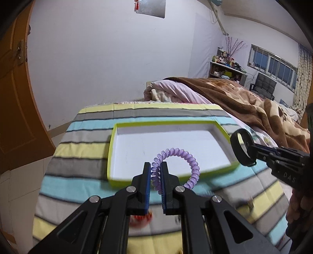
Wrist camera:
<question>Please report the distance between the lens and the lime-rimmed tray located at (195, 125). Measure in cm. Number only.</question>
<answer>32</answer>
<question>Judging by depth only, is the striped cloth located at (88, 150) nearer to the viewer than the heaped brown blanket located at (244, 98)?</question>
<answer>Yes.</answer>
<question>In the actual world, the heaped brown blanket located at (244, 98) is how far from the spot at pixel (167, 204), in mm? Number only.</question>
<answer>1202</answer>
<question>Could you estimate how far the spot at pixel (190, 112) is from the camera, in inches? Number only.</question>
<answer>16</answer>
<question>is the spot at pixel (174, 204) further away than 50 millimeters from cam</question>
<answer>Yes.</answer>
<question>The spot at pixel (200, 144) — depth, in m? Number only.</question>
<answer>0.28</answer>
